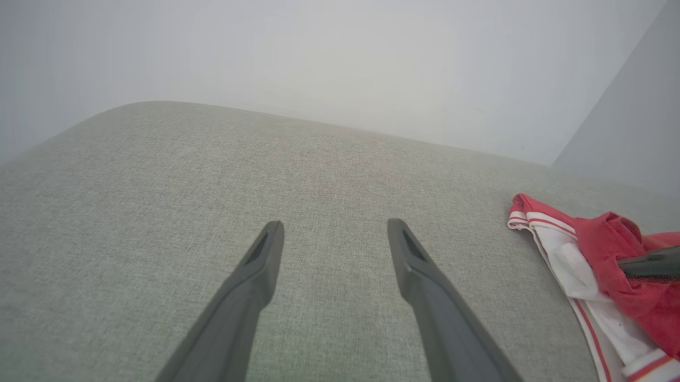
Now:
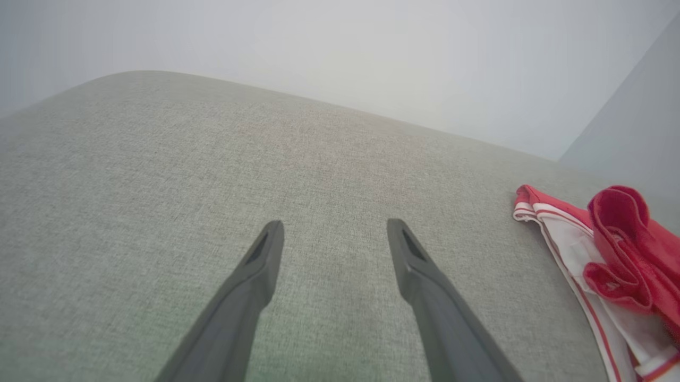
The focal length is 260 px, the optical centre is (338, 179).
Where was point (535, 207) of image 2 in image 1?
[528, 215]
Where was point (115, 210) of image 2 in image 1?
[132, 244]
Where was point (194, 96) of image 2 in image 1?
[198, 126]
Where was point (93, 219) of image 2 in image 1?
[113, 254]
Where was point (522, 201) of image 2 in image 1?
[516, 210]
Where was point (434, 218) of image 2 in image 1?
[431, 234]
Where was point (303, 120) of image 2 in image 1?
[303, 144]
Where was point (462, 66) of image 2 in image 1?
[453, 79]
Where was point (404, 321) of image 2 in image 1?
[407, 336]
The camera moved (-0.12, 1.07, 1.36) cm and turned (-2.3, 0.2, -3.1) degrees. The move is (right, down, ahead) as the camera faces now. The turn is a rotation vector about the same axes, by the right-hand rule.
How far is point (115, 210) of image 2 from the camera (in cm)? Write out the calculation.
Match in image 1: (132, 244)
Lens distortion: too large to triangulate
Depth ≈ 17.2 cm
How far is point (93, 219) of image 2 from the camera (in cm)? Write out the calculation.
Match in image 1: (113, 254)
Lens distortion: too large to triangulate
Depth ≈ 16.4 cm
